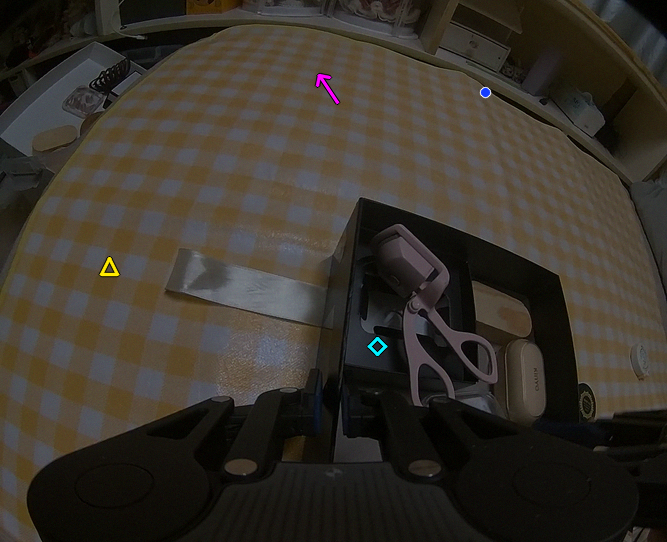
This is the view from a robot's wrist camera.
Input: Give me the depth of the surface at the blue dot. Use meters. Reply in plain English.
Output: As far as I can tell, the surface at the blue dot is 0.431 metres from the camera.
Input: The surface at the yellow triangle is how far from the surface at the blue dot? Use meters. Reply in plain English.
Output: The distance from the surface at the blue dot to the surface at the yellow triangle is 0.631 metres.
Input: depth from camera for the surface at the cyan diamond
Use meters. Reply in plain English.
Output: The z-distance from the camera to the surface at the cyan diamond is 0.195 metres.
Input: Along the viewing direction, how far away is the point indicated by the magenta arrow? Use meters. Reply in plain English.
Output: In camera coordinates, the point indicated by the magenta arrow has a depth of 0.337 metres.
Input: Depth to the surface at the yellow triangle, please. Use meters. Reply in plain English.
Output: The camera is separated from the surface at the yellow triangle by 0.193 metres.
